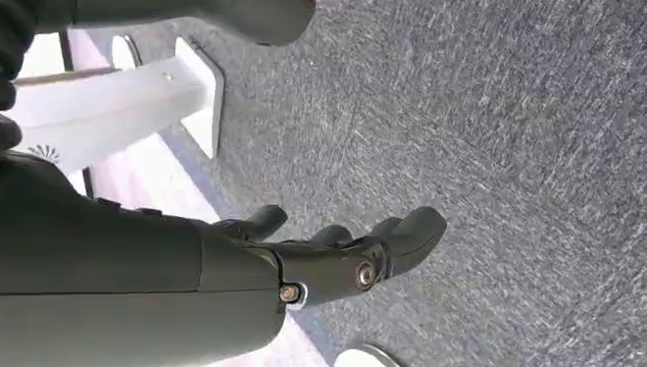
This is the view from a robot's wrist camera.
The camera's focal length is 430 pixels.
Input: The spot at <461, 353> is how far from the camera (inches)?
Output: 33.5 inches.
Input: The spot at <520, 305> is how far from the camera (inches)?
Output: 28.0 inches.
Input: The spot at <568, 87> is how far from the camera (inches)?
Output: 21.7 inches.
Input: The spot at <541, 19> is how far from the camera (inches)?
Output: 21.8 inches.
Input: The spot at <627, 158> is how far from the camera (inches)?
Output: 20.6 inches.
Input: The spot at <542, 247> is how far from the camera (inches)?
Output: 25.5 inches.
